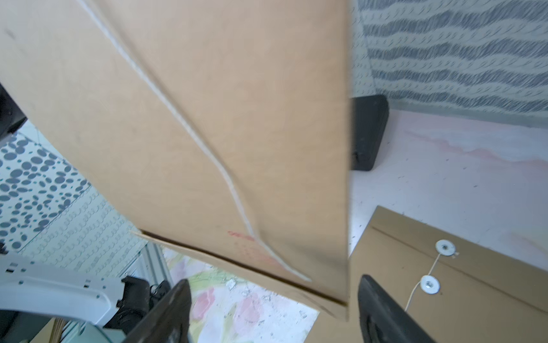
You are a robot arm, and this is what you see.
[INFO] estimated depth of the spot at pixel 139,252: 756 millimeters
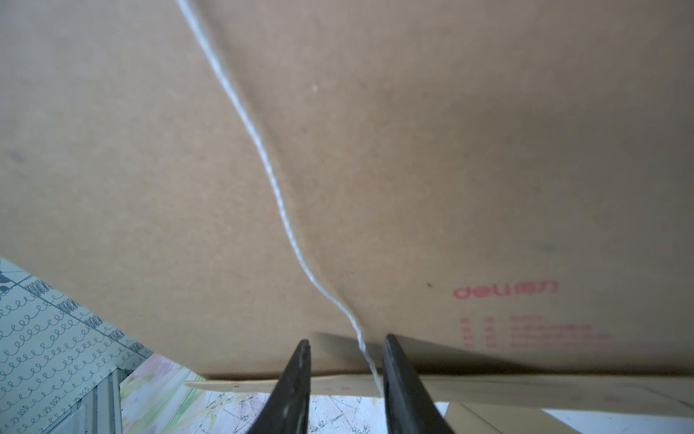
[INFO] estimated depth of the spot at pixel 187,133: 57 millimeters
